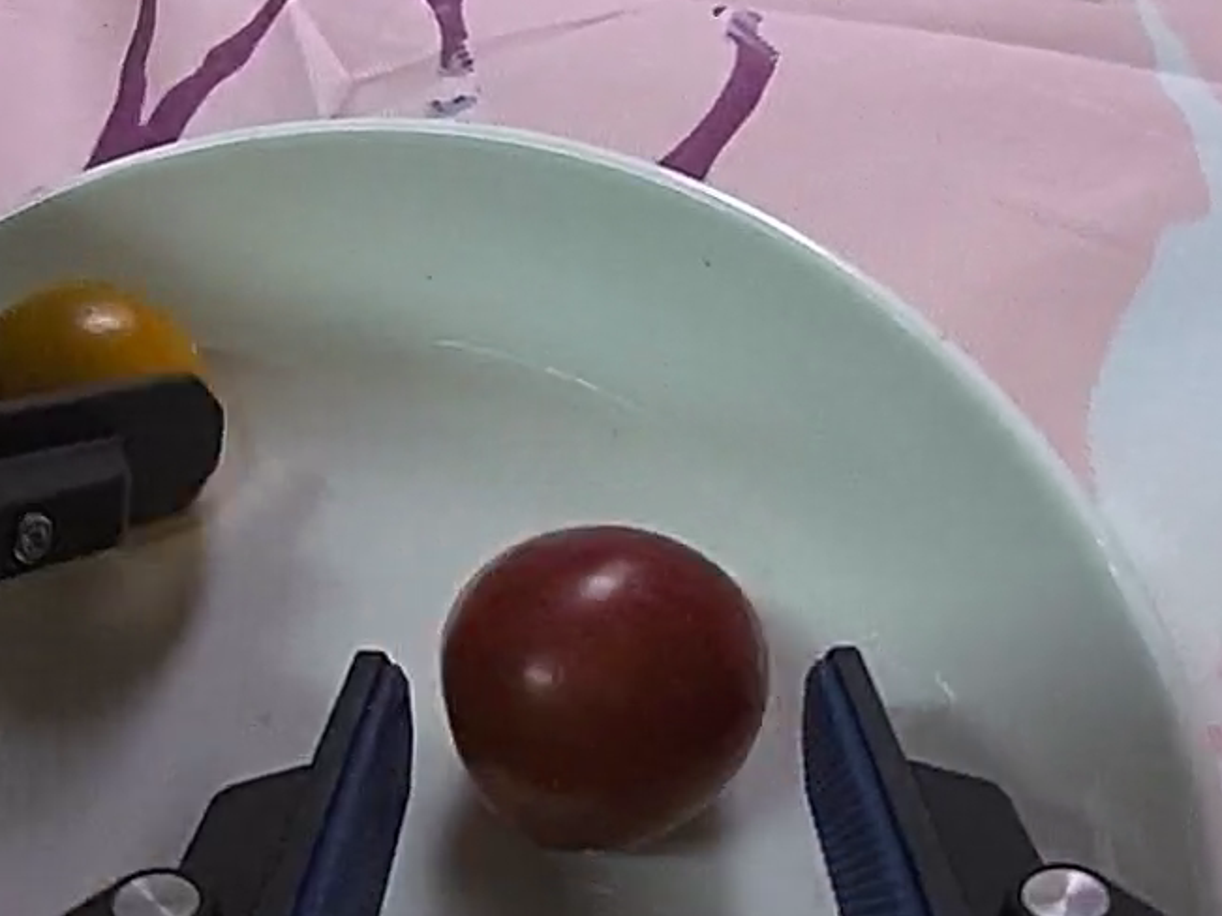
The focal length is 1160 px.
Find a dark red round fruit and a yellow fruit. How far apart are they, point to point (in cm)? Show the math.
Dark red round fruit: pixel (599, 687), depth ≈ 11.3 cm
Yellow fruit: pixel (83, 342), depth ≈ 15.6 cm
Difference across the image ≈ 8.4 cm
Depth difference = 15.6 - 11.3 = 4.3 cm
Straight-line distance = sqrt(difference across the image^2 + depth difference^2) = sqrt(8.4^2 + 4.3^2) = 9.4 cm
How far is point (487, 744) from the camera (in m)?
0.116
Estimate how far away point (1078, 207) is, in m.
0.194
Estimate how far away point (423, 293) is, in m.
0.179
